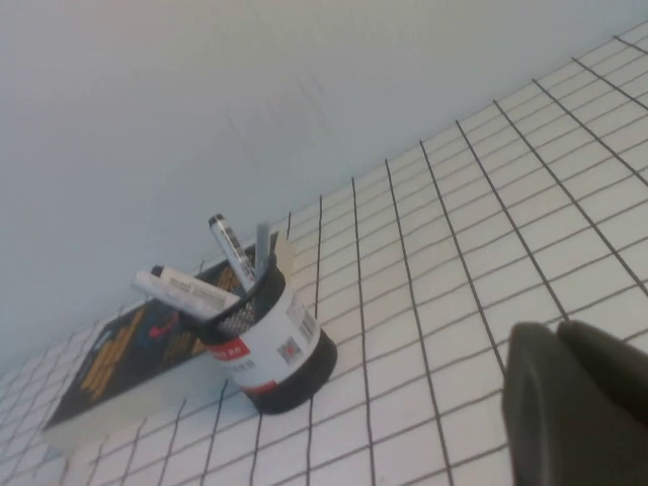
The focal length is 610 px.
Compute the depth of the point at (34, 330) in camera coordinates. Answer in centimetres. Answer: 96.3
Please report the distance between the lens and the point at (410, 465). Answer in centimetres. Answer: 36.8
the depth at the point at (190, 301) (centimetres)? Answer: 47.1
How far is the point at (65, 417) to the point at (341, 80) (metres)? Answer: 0.479
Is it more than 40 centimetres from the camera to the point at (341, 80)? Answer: Yes
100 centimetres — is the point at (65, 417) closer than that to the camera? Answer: Yes
